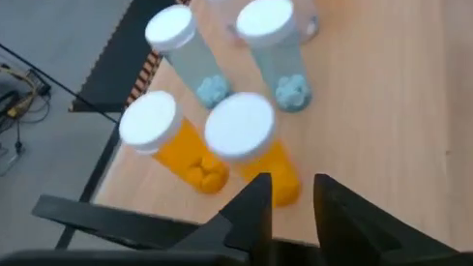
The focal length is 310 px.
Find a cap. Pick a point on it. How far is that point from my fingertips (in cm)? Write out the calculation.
Where the fingertips would meet: pixel (291, 192), depth ~ 11.0 cm
Cap: pixel (170, 27), depth ~ 15.5 cm
Forward = object depth - fingertip depth = 15.5 - 11.0 = 4.5 cm
Right of the fingertips ~ -5.6 cm
Down from the fingertips ~ -7.4 cm
Straight-line distance = sqrt(forward**2 + right**2 + down**2) = sqrt(4.5**2 + (-5.6)**2 + (-7.4)**2) = 10.3 cm
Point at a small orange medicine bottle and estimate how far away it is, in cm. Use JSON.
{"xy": [158, 131], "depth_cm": 12.1}
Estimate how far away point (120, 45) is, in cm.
205.0
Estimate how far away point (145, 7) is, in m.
2.198
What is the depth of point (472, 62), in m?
0.324
